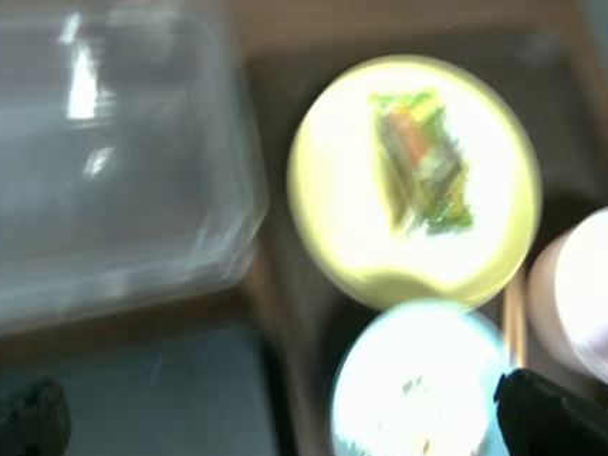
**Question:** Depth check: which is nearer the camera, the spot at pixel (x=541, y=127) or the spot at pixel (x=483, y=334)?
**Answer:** the spot at pixel (x=483, y=334)

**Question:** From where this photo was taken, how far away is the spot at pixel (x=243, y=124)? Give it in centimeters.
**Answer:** 32.5 centimetres

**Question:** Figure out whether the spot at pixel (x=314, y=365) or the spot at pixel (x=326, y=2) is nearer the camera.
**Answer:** the spot at pixel (x=314, y=365)

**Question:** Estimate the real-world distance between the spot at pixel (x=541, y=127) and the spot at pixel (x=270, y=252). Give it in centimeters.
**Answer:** 25.6 centimetres

